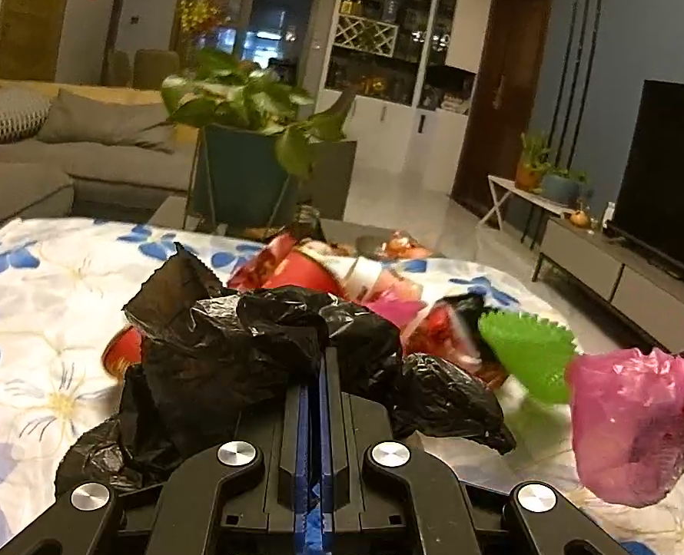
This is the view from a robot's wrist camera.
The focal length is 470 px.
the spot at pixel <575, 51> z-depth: 2722 mm
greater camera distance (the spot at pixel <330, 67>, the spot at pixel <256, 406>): The spot at pixel <330, 67>
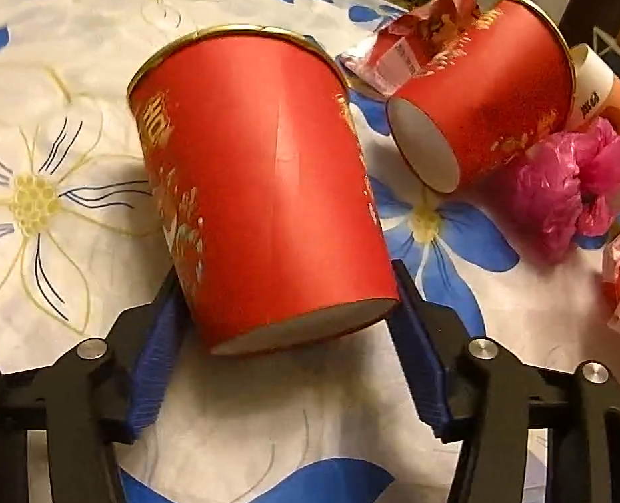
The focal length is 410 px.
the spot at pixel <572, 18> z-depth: 2930 mm
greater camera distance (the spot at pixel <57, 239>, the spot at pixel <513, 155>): The spot at pixel <513, 155>
